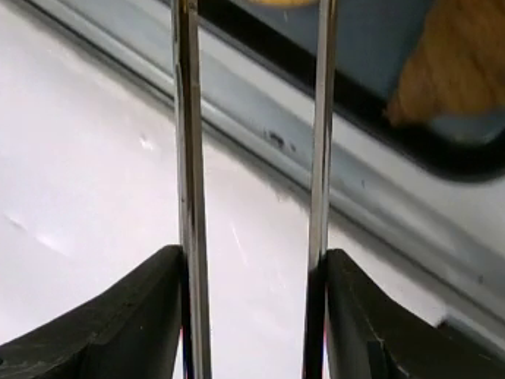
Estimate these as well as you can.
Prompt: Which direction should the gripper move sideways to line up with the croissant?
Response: right

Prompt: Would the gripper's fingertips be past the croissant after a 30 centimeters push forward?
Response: yes

